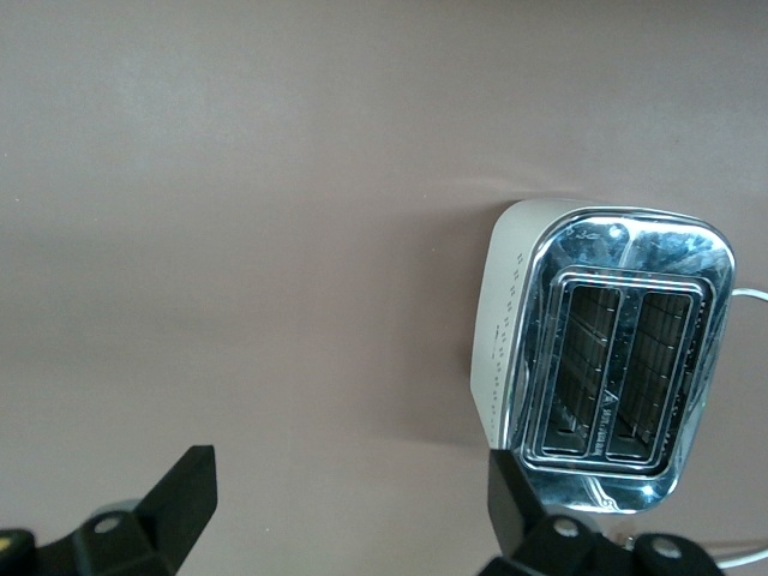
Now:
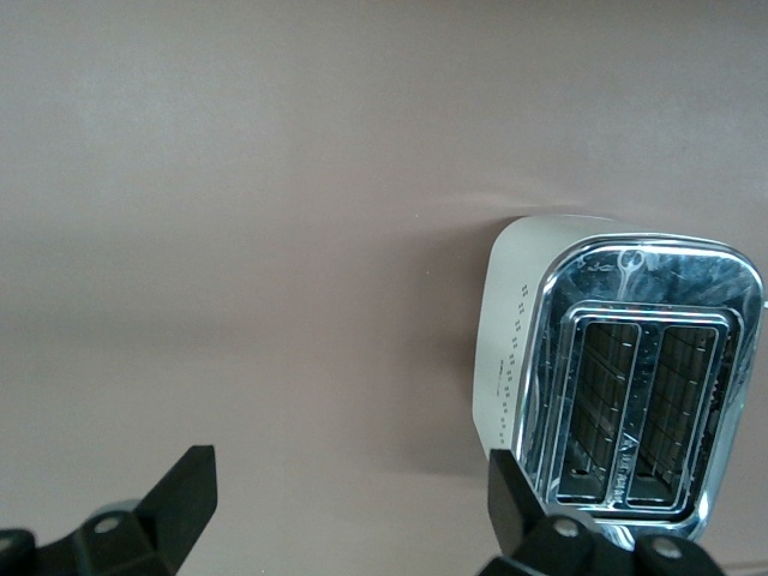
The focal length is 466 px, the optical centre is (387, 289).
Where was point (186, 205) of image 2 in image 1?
[213, 179]
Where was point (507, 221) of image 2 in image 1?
[508, 203]
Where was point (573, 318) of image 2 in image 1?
[561, 282]
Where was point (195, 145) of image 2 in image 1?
[223, 123]
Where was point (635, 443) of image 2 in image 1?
[615, 399]
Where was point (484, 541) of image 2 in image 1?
[477, 509]
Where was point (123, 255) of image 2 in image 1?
[153, 222]
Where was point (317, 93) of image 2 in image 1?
[338, 78]
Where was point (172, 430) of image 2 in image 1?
[189, 389]
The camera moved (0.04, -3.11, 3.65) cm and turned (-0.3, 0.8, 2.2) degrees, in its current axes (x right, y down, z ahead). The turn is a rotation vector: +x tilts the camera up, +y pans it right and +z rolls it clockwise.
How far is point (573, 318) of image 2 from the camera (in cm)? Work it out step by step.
Match in image 1: (561, 282)
Lens distortion: small
Without the rotation = (561, 282) rotated by (0.3, -0.8, -2.2) degrees = (553, 273)
Disparity in y = 273 − 318 = -45 px
Pixels from centre = 273 − 289 = -16 px
Depth = (focal length × move down − pixels from centre × move ahead) / disparity = (466 × (-3.11) − (-16) × 3.65) / (-45) = (-1449.26 − (-58.4)) / (-45) = -1390.86 / (-45) = 30.9 cm
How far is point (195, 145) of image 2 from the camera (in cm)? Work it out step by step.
Match in image 1: (223, 123)
Lens distortion: small
Without the rotation = (223, 123) rotated by (0.3, -0.8, -2.2) degrees = (209, 126)
Disparity in y = 126 − 145 = -19 px
Pixels from centre = 126 − 289 = -163 px
Depth = (focal length × move down − pixels from centre × move ahead) / disparity = (466 × (-3.11) − (-163) × 3.65) / (-19) = (-1449.26 − (-594.95)) / (-19) = -854.31 / (-19) = 45.0 cm
